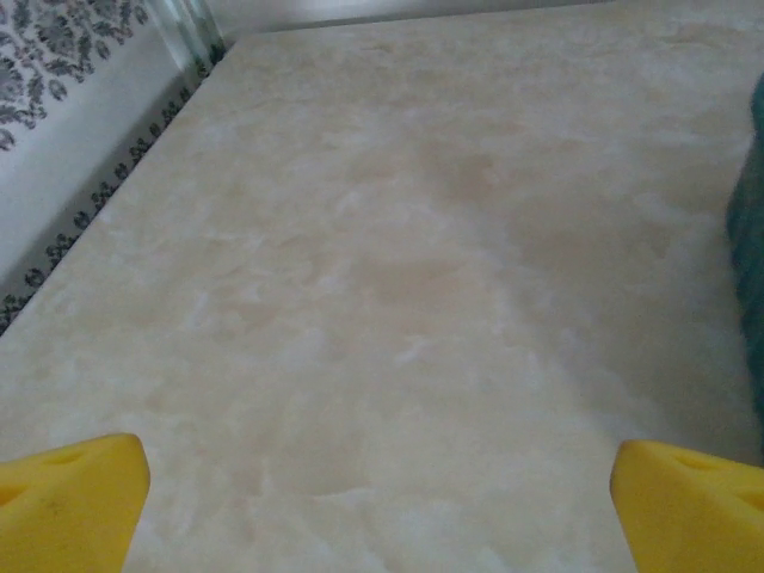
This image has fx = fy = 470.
What's the planar correction from the current tool axis to the teal bin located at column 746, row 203 in inches? Round it. Positive means right and down.

(5, -1)

Along the approach direction, how far is the teal bin past the fingertips in inches? Round it.

4

